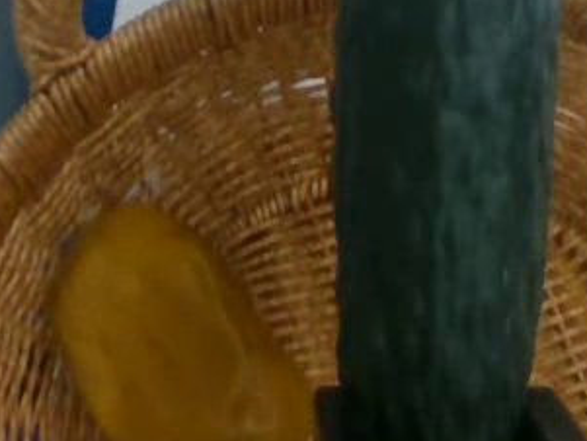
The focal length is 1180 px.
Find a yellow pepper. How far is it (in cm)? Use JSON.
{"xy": [172, 352], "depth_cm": 33.6}
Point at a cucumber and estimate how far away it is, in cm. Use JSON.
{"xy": [451, 121], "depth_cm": 14.6}
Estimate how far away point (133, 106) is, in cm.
34.6
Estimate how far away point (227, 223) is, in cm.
35.9
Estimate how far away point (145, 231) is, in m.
0.345
